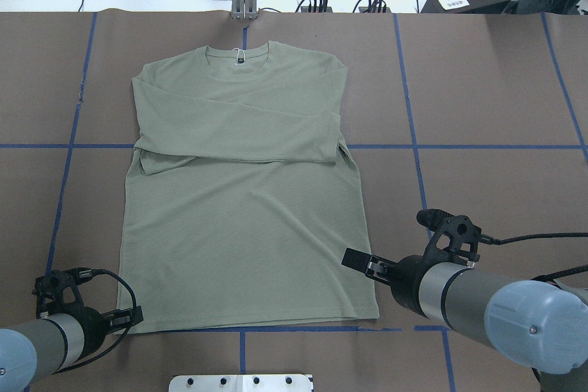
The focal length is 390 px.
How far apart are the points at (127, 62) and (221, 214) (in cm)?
47.7
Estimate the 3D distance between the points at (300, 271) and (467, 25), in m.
0.809
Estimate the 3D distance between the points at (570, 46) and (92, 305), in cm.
133.1
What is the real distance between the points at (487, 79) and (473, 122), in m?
0.141
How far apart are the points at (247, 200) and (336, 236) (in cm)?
20.6
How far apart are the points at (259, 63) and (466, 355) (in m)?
0.787
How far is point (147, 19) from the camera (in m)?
1.027
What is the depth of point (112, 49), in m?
0.984
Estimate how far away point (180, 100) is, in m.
0.934
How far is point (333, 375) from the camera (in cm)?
73.1
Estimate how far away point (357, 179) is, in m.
0.862
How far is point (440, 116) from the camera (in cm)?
93.3
